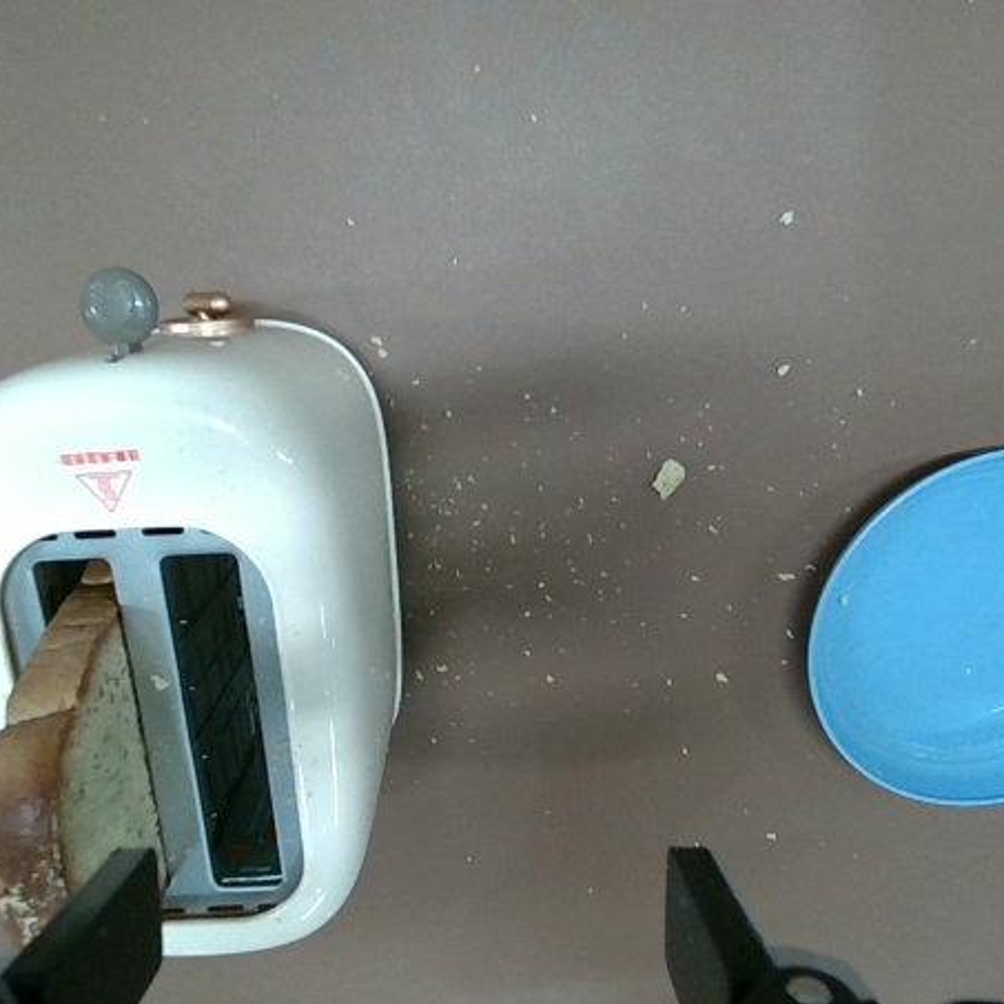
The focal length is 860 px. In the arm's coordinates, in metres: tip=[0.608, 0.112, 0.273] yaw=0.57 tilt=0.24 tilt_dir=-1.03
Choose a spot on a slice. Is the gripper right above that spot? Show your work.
Slice: at (67, 785)
Spot straight below the gripper: (452, 483)
Error right in the picture ≈ -0.100 m
Error up in the picture ≈ -0.024 m
Picture right, in the arm's axes = (cos(yaw), sin(yaw)) = (cos(0.57), sin(0.57)) = (0.842, 0.540)
Picture up, in the arm's axes = (-sin(yaw), cos(yaw)) = (-0.540, 0.842)
Move = error right × picture right + error up × picture up = -0.100 × (0.842, 0.540) + (-0.024) × (-0.540, 0.842) = (-0.071, -0.074) m
Target = tip + move = (0.608, 0.112) + (-0.071, -0.074) = (0.537, 0.038) m
Distance to move = √((-0.071)² + (-0.074)²) = 0.103 m
Lined up (within 0.02 m)? 0.103 ≥ 0.02, so no
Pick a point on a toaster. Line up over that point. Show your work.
Toaster: at (205, 455)
Spot straight below the gripper: (452, 483)
Error right in the picture ≈ -0.070 m
Error up in the picture ≈ 0.053 m
Picture right, in the arm's axes = (cos(yaw), sin(yaw)) = (cos(0.57), sin(0.57)) = (0.842, 0.540)
Picture up, in the arm's axes = (-sin(yaw), cos(yaw)) = (-0.540, 0.842)
Move = error right × picture right + error up × picture up = -0.070 × (0.842, 0.540) + 0.053 × (-0.540, 0.842) = (-0.088, 0.007) m
Target = tip + move = (0.608, 0.112) + (-0.088, 0.007) = (0.520, 0.119) m
Distance to move = √((-0.088)² + 0.007²) = 0.088 m
Lined up before moving (within 0.02 m)? 0.088 ≥ 0.02, so no
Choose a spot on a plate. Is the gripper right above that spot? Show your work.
Plate: at (991, 641)
Spot straight below the gripper: (452, 483)
Error right in the picture ≈ 0.285 m
Error up in the picture ≈ -0.090 m
Picture right, in the arm's axes = (cos(yaw), sin(yaw)) = (cos(0.57), sin(0.57)) = (0.842, 0.540)
Picture up, in the arm's axes = (-sin(yaw), cos(yaw)) = (-0.540, 0.842)
Move = error right × picture right + error up × picture up = 0.285 × (0.842, 0.540) + (-0.090) × (-0.540, 0.842) = (0.289, 0.078) m
Target = tip + move = (0.608, 0.112) + (0.289, 0.078) = (0.897, 0.190) m
Distance to move = √(0.289² + 0.078²) = 0.299 m
Lined up (within 0.02 m)? 0.299 ≥ 0.02, so no
